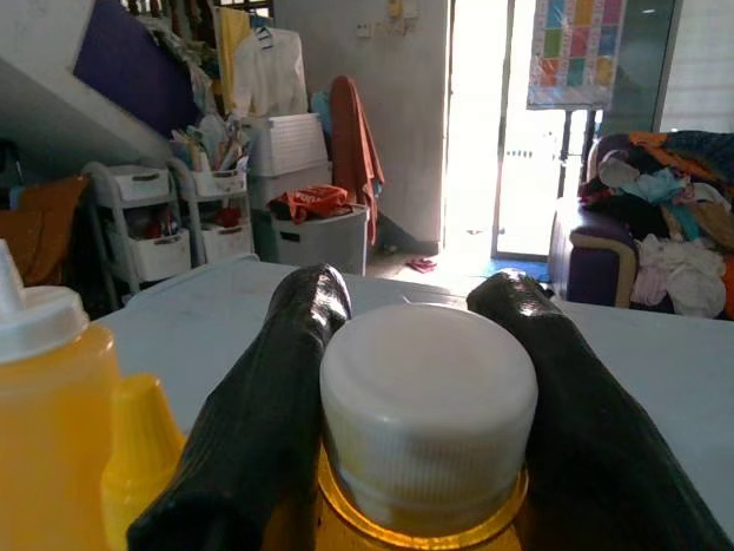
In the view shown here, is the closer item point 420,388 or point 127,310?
point 420,388

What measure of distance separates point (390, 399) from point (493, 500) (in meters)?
0.02

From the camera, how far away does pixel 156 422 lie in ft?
0.47

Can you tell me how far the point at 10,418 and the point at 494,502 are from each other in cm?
16.4

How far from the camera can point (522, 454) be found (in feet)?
0.20

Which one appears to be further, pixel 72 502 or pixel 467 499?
pixel 72 502

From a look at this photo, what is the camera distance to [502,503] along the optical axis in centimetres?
6.4

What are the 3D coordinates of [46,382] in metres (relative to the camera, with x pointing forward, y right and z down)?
(0.158, -0.107, 0.036)

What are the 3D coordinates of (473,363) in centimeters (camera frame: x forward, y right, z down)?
(6.4, 1.4, 1.2)

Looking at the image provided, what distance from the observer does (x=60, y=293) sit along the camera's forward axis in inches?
6.62

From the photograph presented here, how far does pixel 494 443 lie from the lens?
0.188 ft

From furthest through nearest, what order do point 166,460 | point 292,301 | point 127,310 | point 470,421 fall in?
point 127,310 > point 166,460 > point 292,301 > point 470,421

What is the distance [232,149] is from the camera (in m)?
1.67

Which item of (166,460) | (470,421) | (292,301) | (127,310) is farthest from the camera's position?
(127,310)

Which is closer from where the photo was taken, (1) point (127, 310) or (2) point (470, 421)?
(2) point (470, 421)

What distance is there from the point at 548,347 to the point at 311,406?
0.03 metres

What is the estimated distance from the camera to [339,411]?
0.06 metres

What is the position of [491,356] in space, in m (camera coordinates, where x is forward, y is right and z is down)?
(0.065, 0.017, 0.011)

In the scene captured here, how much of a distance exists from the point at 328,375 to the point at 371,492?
1.6 cm

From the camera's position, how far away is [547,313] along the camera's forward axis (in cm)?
7.4

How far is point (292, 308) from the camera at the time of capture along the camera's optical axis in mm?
75

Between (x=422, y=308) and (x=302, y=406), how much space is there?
0.02 m
